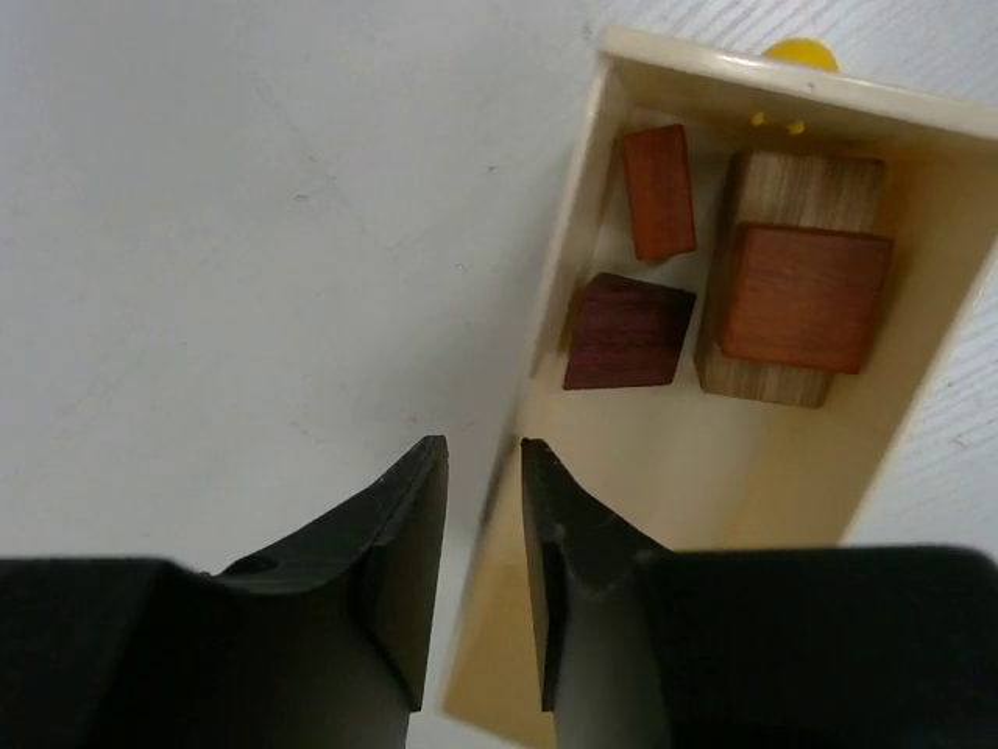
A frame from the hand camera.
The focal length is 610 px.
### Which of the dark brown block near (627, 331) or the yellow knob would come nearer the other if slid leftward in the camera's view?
The yellow knob.

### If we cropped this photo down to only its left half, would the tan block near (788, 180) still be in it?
No.

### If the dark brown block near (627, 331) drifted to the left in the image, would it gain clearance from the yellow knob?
Yes.

